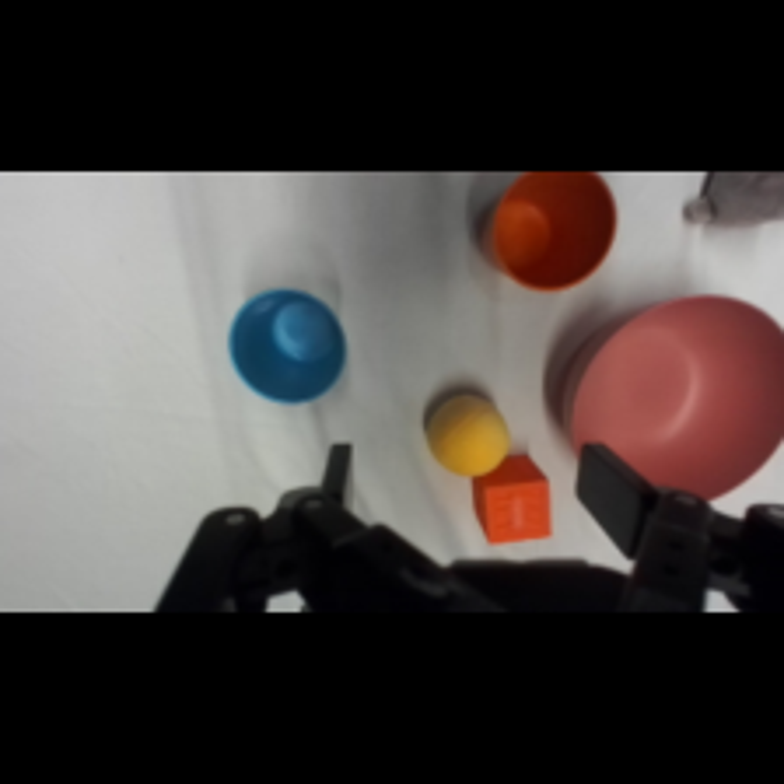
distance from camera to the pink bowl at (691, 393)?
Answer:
approximately 38 centimetres
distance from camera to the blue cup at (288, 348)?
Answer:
approximately 36 centimetres
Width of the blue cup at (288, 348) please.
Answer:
approximately 9 centimetres
